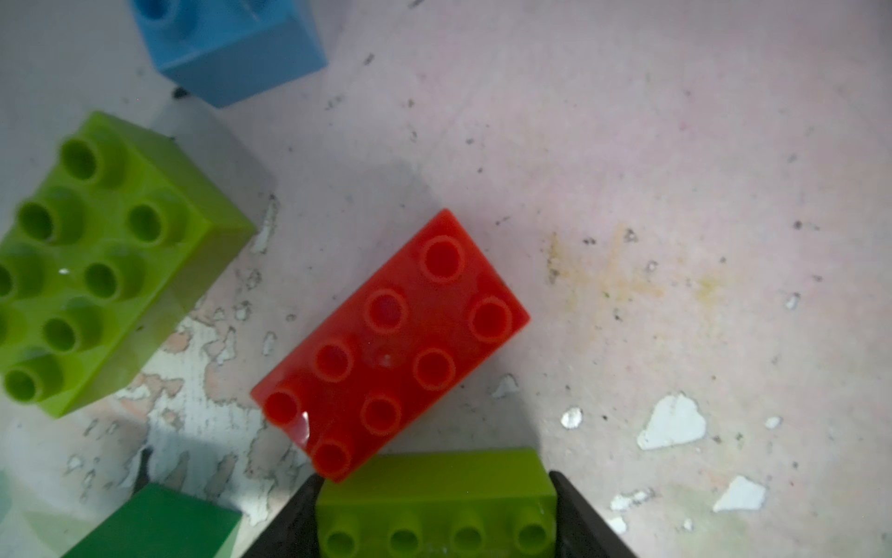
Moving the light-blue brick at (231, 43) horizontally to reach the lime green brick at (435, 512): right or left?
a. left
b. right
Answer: b
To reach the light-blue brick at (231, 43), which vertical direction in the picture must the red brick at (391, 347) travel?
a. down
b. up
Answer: b
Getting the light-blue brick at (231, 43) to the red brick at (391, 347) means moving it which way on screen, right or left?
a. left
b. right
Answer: b
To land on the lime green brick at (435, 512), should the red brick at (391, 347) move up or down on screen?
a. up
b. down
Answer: b
